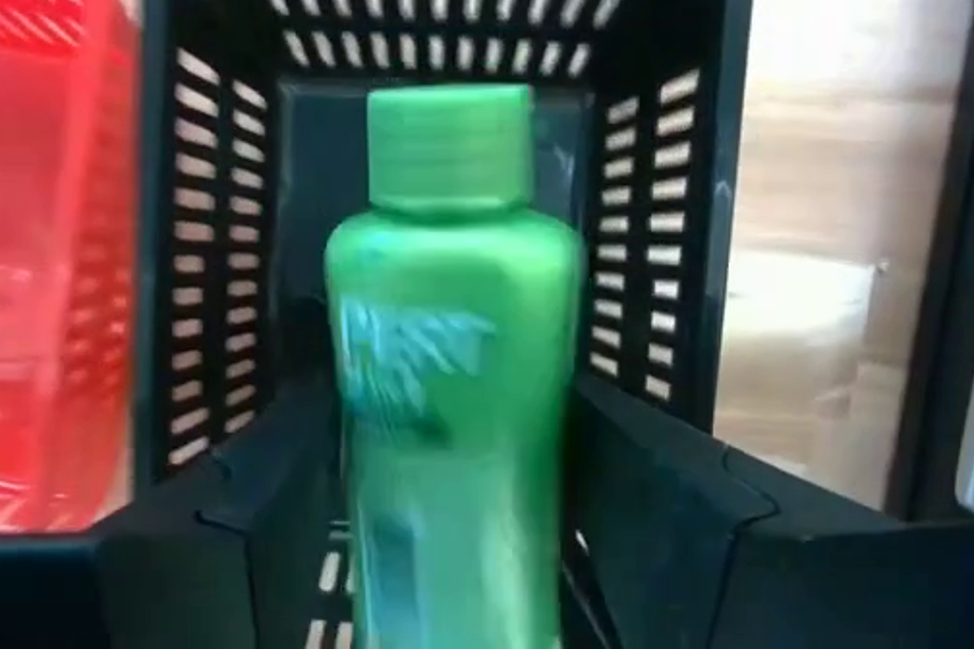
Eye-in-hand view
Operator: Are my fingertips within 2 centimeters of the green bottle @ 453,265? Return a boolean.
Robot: False
